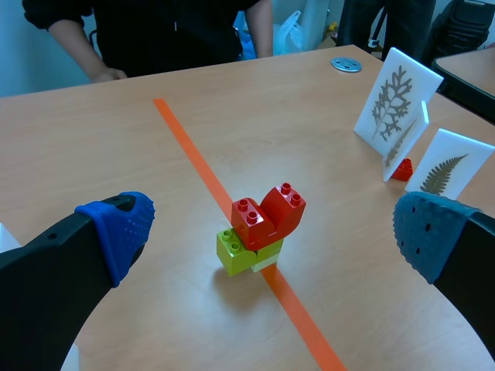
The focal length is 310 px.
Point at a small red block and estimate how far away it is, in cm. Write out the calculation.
Position in the image: (401, 169)
Edges: (398, 180), (411, 162)
Size in the image = √((411 - 398)² + (180 - 162)²) = 22 px
True size ≈ 3.3 cm
Depth = focal length · true size / size in the image = 310 · 3.3 / 22 = 46.5 cm
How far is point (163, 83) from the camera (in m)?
0.578
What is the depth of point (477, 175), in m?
0.487
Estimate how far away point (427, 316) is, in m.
0.319
